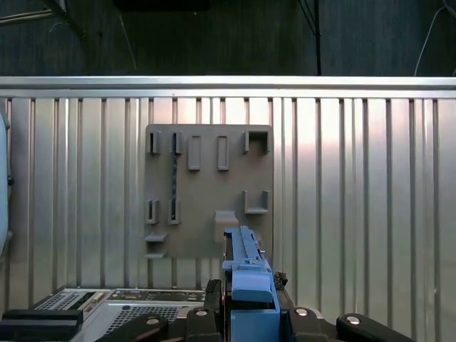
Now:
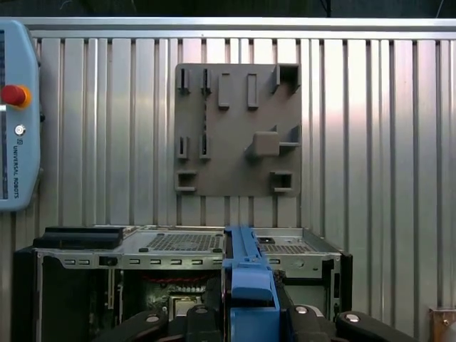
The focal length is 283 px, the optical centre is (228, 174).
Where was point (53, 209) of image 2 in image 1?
[23, 270]
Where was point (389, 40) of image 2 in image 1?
[362, 98]
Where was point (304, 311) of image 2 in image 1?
on the gripper
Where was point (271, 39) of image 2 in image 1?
[243, 98]
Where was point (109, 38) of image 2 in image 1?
[79, 98]
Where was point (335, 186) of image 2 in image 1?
[307, 246]
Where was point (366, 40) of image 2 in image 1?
[339, 98]
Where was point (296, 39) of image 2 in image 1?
[268, 98]
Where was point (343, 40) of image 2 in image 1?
[316, 98]
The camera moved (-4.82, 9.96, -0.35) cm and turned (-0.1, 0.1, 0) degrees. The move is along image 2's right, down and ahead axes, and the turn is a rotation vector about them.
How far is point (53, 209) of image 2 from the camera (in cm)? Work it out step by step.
Same point in image 1: (23, 270)
Lens distortion: small
Without the rotation = (23, 270) rotated by (0.1, -0.1, 0) degrees = (22, 270)
Disparity in y = 270 - 209 = 61 px
Pixels from centre = 270 - 174 = 96 px
Depth = (focal length * move down - pixels from centre * move ahead) / disparity = (283 * 9.96 - 96 * (-0.35)) / 61 = (2818.68 - (-33.6)) / 61 = 2852.28 / 61 = 46.8 cm
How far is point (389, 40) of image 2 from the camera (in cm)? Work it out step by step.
Same point in image 1: (362, 98)
Lens distortion: small
Without the rotation = (362, 98) rotated by (0.1, -0.1, 0) degrees = (361, 98)
Disparity in y = 98 - 40 = 58 px
Pixels from centre = 98 - 174 = -76 px
Depth = (focal length * move down - pixels from centre * move ahead) / disparity = (283 * 9.96 - (-76) * (-0.35)) / 58 = (2818.68 - 26.6) / 58 = 2792.08 / 58 = 48.1 cm
